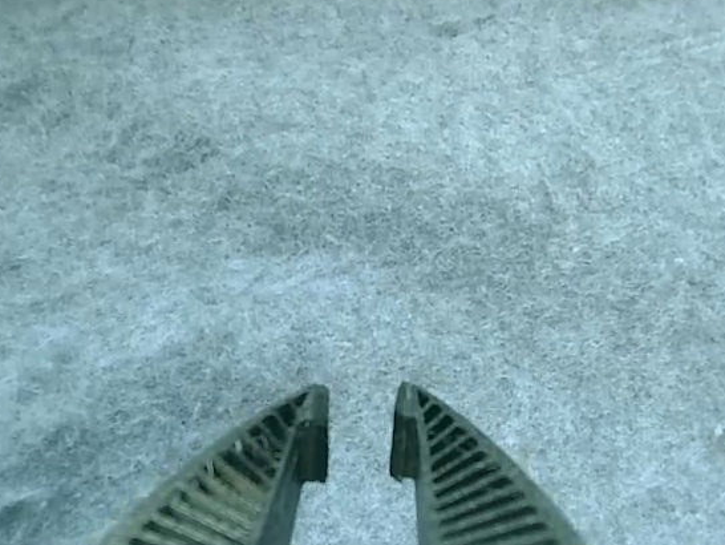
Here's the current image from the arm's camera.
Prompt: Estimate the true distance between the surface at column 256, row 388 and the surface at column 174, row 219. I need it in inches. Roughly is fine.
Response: Approx. 3 in

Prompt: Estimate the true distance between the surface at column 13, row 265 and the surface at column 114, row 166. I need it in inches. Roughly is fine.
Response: Approx. 2 in

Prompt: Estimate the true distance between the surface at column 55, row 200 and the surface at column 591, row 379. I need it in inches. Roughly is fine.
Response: Approx. 8 in

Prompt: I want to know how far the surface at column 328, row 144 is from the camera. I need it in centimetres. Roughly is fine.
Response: Approx. 24 cm

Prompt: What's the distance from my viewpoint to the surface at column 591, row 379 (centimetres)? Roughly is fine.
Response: Approx. 22 cm

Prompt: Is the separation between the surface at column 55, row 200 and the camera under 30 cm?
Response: Yes

